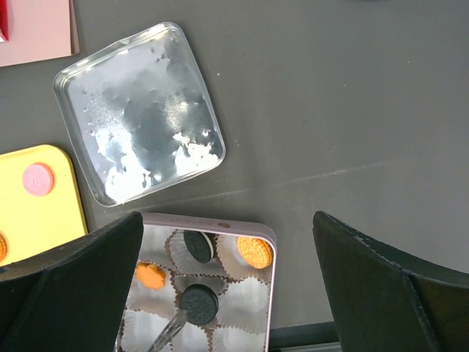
The distance from the fingertips to the tin at x=220, y=224 is 19 centimeters.
Looking through the camera, the black cookie at x=199, y=303 is about 32 centimeters away.
